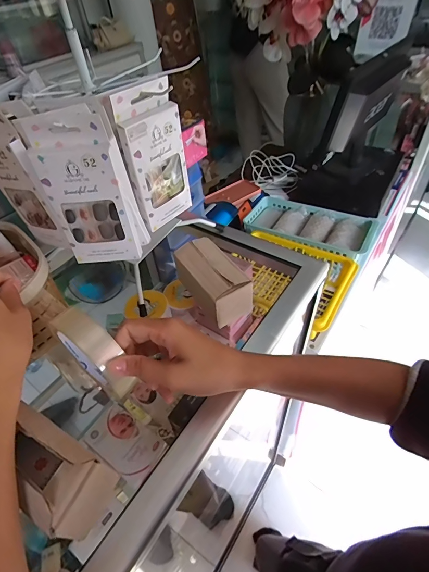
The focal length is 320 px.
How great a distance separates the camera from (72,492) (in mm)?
231

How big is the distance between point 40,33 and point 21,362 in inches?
80.46

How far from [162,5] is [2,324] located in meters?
2.419

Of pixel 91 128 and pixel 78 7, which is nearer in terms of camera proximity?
pixel 91 128

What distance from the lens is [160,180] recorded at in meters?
0.354

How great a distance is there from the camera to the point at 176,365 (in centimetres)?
27.0

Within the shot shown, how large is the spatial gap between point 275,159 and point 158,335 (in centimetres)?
92.3

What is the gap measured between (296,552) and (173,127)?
697 mm

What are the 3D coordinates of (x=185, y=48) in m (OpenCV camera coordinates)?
(-0.196, -1.607, 2.181)

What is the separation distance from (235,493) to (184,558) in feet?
0.795

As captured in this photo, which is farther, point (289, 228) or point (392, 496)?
point (392, 496)

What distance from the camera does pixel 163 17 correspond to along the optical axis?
78.38 inches

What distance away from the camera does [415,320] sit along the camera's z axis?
5.043 ft

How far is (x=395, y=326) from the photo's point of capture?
1562mm

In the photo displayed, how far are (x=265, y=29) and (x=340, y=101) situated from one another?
0.386 meters

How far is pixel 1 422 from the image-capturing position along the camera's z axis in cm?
20.6

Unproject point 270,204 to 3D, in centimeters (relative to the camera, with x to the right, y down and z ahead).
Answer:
(15.1, -21.7, 85.8)

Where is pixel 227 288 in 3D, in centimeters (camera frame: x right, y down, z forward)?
(1.4, 0.3, 35.0)

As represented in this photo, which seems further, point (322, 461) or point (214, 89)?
point (214, 89)

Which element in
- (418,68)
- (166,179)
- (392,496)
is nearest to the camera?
(166,179)

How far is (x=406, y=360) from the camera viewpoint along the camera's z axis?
1.562 metres

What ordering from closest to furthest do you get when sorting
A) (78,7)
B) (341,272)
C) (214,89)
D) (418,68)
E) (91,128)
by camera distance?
1. (91,128)
2. (341,272)
3. (418,68)
4. (78,7)
5. (214,89)

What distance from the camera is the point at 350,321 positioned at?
1590mm
